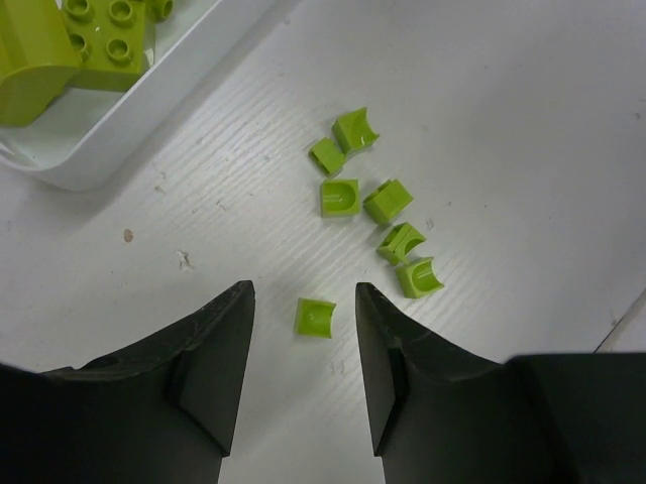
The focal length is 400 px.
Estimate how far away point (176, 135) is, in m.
0.181
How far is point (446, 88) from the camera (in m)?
0.209
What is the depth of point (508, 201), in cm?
21.1
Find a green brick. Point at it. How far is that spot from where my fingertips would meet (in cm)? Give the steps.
Where the fingertips would meet: pixel (309, 290), depth ≈ 14.9 cm
Green brick: pixel (385, 204), depth ≈ 18.3 cm
Ahead = object depth − fingertip depth = 18.3 − 14.9 = 3.4 cm
Right of the fingertips ≈ 3.3 cm
Down from the fingertips ≈ -3.6 cm
Straight-line distance = √(ahead² + right² + down²) = √(3.4² + 3.3² + (-3.6)²) = 6.0 cm
